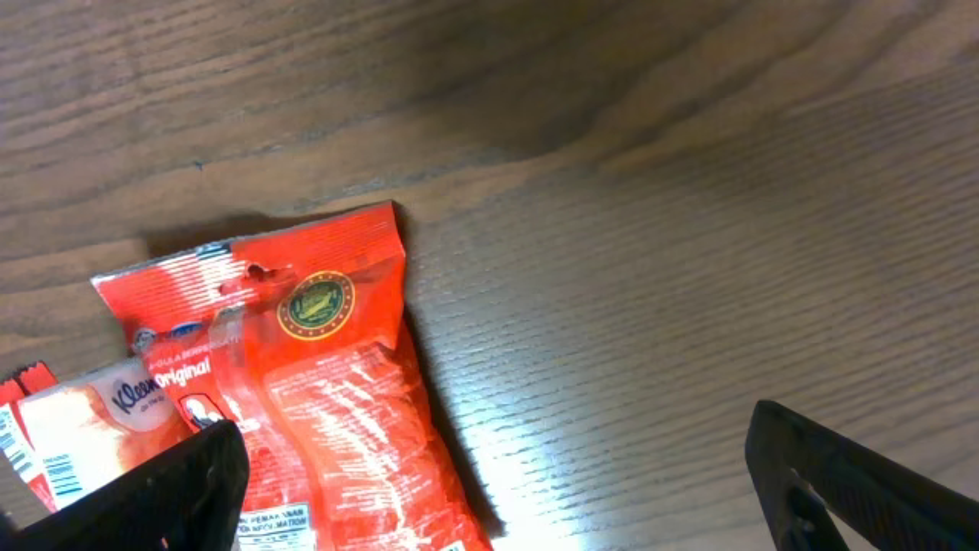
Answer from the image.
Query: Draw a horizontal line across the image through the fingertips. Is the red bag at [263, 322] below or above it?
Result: above
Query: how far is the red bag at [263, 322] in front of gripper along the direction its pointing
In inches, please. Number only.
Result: 3.3
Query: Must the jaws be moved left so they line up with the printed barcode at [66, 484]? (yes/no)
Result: yes
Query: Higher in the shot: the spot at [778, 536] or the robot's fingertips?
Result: the robot's fingertips
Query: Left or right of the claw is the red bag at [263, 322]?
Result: left
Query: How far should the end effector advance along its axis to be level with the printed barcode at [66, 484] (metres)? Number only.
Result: 0.045
